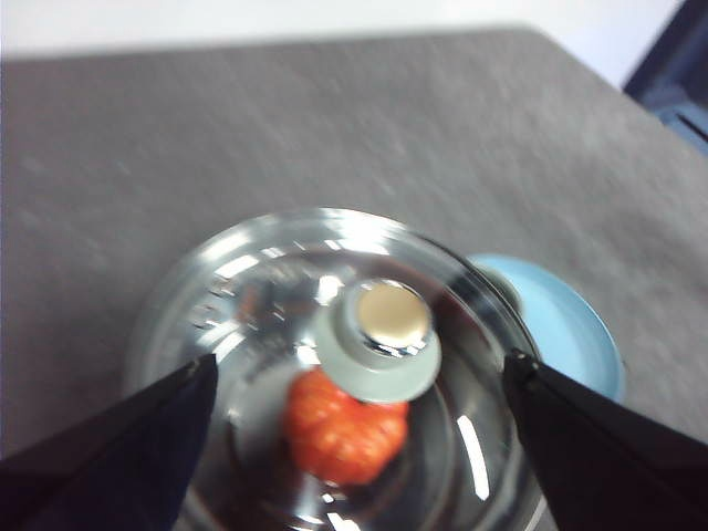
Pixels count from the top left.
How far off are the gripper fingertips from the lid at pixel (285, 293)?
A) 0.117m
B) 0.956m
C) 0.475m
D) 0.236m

D)

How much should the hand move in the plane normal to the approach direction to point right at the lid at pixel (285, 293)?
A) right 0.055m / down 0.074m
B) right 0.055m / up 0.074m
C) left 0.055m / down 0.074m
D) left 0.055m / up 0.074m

C)

